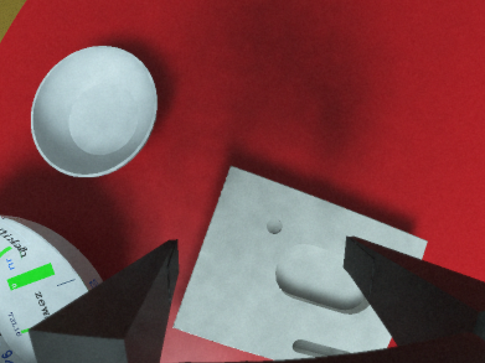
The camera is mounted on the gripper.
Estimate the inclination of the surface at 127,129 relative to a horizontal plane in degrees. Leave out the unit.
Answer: 2
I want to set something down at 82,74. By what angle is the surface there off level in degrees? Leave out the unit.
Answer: 49
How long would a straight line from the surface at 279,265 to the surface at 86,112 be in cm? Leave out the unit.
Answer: 17
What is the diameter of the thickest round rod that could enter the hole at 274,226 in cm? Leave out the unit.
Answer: 1
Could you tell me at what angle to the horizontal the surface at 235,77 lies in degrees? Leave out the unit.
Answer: 0
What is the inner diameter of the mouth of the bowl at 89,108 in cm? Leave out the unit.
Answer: 8
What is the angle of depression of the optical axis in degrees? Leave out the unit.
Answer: 84
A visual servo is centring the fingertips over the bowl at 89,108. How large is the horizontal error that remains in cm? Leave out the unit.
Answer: 13
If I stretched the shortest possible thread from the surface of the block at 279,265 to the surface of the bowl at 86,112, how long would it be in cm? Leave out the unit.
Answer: 5
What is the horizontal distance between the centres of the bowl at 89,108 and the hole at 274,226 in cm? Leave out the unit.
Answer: 13
